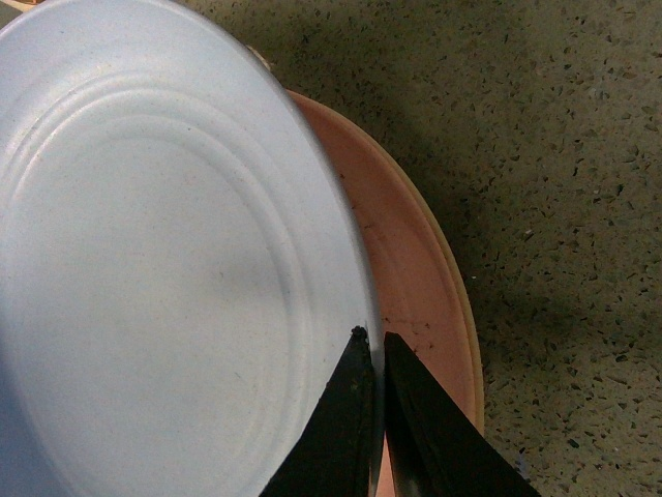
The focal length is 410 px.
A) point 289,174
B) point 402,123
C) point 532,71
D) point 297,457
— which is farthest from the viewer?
point 402,123

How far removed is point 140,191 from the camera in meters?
0.143

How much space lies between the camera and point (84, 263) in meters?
0.153

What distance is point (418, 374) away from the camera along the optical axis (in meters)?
0.082

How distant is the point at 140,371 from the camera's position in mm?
144

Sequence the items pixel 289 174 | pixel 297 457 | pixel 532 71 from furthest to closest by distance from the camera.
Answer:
1. pixel 532 71
2. pixel 289 174
3. pixel 297 457

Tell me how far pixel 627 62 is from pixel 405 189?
8.0 cm

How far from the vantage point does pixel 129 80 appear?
0.140m

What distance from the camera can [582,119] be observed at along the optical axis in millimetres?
129

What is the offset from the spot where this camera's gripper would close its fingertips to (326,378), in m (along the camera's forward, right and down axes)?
(0.015, -0.009, 0.012)

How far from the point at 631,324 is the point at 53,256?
20.4 centimetres

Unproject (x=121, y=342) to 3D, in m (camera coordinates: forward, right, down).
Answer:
(0.147, -0.075, 0.032)

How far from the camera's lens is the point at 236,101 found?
120 millimetres

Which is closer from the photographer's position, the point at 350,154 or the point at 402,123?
the point at 350,154

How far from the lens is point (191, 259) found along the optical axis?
0.134 meters

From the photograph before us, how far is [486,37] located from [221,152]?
0.328 feet

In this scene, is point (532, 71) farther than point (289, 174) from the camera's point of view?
Yes

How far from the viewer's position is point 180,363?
0.448 feet

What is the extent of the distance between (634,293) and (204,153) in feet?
0.456

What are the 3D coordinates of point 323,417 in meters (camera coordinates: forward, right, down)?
(0.071, -0.001, 0.028)

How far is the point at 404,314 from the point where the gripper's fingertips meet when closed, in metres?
0.031

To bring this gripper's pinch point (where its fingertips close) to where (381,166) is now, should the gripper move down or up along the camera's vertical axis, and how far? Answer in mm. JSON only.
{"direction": "up", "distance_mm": 47}

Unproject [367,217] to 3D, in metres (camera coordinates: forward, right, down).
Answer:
(0.126, 0.011, -0.011)

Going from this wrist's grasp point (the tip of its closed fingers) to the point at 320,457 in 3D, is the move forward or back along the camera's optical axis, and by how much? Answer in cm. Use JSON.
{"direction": "back", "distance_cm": 3.8}

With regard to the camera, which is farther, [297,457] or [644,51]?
[644,51]

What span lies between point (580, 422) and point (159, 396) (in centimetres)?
13.8

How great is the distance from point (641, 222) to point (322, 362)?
0.103 metres
